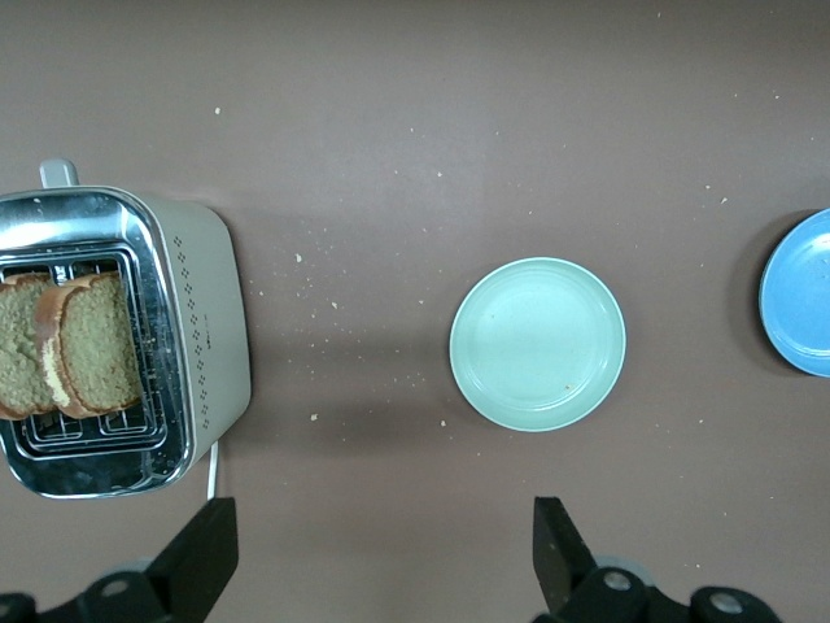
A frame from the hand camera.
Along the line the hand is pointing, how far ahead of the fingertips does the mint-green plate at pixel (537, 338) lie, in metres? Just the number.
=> 0.415
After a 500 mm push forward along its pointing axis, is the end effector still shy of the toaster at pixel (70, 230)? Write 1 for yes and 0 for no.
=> 0
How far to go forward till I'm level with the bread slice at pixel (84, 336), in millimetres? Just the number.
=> 200
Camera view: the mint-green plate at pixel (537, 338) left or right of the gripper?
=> right
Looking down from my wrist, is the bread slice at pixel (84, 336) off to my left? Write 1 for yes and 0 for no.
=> 1
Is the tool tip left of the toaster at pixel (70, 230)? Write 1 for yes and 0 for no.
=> 0
